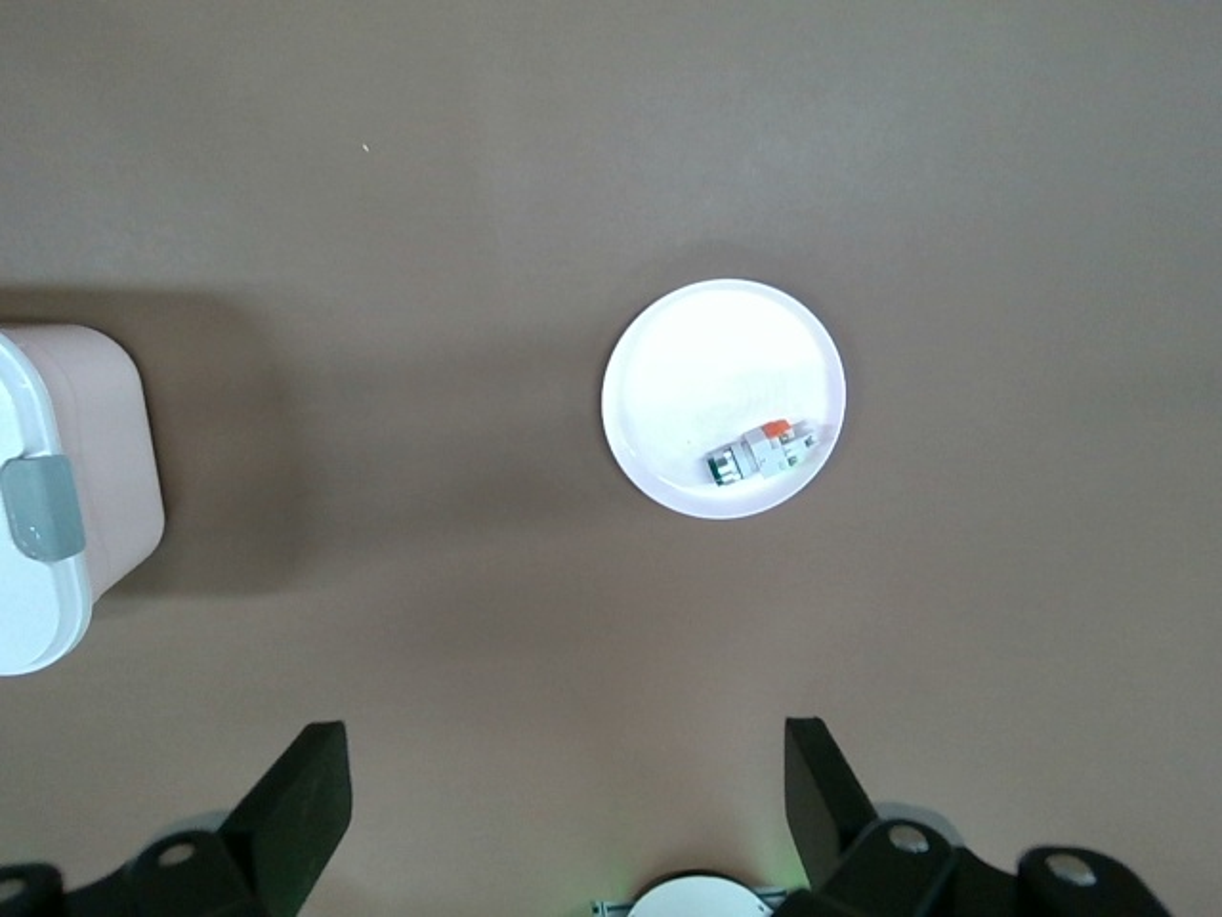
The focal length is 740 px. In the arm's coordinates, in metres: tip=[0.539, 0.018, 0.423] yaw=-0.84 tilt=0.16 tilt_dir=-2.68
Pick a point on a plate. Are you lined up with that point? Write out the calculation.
Plate: pixel (728, 358)
Going straight down, the gripper lands at: (618, 391)
Gap right in the image ≈ 0.084 m
Gap up in the image ≈ 0.024 m
Image right, in the arm's axes = (cos(yaw), sin(yaw)) = (cos(-0.84), sin(-0.84)) = (0.667, -0.745)
Image up, in the arm's axes = (-sin(yaw), cos(yaw)) = (0.745, 0.667)
Move = gap right × image right + gap up × image up = 0.084 × (0.667, -0.745) + 0.024 × (0.745, 0.667) = (0.074, -0.047) m
New position = tip + move = (0.539, 0.018) + (0.074, -0.047) = (0.613, -0.029) m
Length of the move = √(0.074² + (-0.047)²) = 0.088 m
Lined up (within 0.02 m)? 0.088 ≥ 0.02, so no
